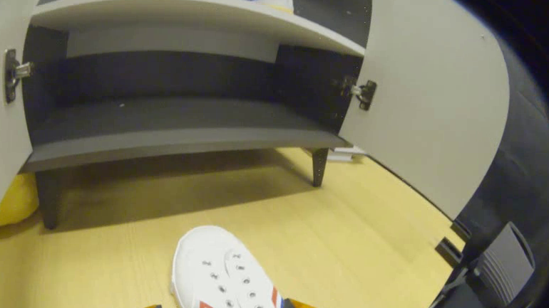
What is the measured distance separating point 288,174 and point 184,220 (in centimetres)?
24.5

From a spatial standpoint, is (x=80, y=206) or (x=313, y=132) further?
(x=313, y=132)

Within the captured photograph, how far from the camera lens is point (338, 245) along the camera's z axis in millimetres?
293

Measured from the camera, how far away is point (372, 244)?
0.318 m

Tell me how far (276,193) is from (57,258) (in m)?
0.338

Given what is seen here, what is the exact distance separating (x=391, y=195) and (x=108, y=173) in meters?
0.609

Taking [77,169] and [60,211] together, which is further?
[77,169]

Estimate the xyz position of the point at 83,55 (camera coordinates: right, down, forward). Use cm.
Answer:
(-31.8, -23.5, 27.1)

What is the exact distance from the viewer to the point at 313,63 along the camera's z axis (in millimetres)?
439

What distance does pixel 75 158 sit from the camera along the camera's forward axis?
0.156 meters

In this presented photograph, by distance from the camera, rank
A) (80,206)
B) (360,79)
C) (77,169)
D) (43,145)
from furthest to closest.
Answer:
(360,79)
(77,169)
(80,206)
(43,145)

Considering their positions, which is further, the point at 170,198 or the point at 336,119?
the point at 336,119

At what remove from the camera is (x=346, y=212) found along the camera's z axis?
1.253 feet

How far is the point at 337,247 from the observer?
0.951ft

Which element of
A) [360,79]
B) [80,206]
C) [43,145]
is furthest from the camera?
[360,79]

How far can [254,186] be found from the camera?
37.7cm

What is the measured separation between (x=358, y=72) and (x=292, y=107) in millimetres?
187

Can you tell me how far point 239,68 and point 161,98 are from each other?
19.1 centimetres

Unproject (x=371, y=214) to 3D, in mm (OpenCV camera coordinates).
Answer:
(195, 120, 402)

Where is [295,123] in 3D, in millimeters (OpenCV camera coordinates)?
(38, -61, 399)

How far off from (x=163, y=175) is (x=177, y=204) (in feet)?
0.270

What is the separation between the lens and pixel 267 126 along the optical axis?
334mm

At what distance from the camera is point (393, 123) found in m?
0.342
